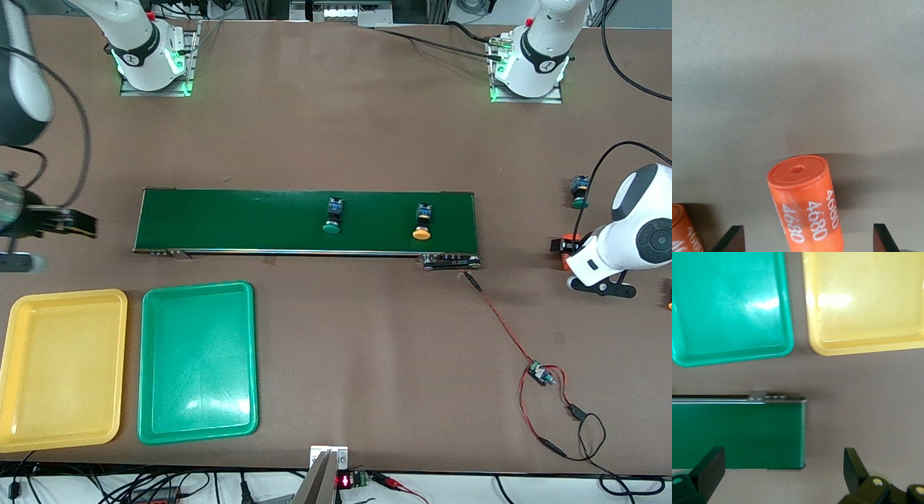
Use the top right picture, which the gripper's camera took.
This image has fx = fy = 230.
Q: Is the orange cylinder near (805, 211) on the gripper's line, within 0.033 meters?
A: Yep
